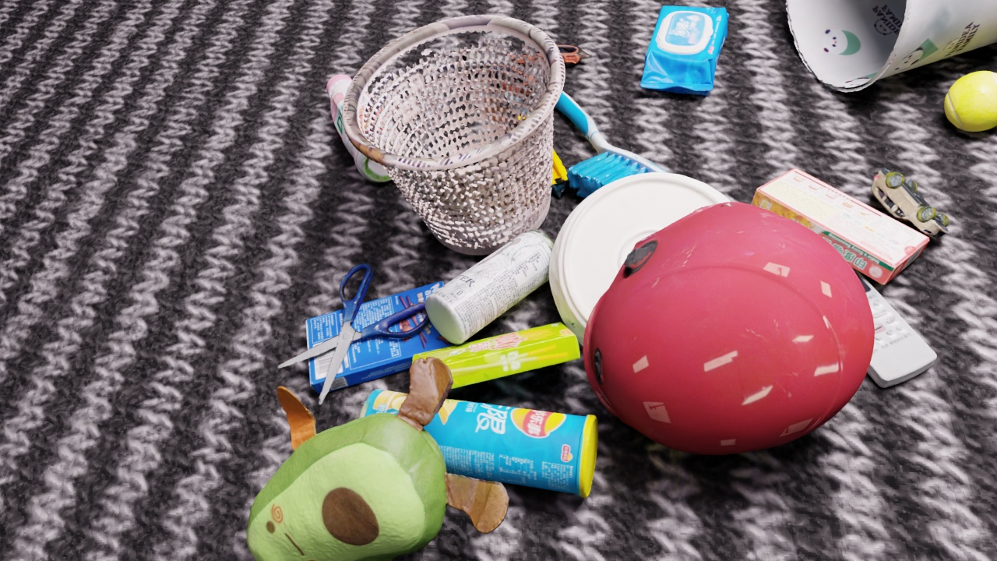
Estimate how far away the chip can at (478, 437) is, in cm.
65.2
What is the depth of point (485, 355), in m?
0.676
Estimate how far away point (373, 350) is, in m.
0.749
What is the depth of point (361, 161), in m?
0.911
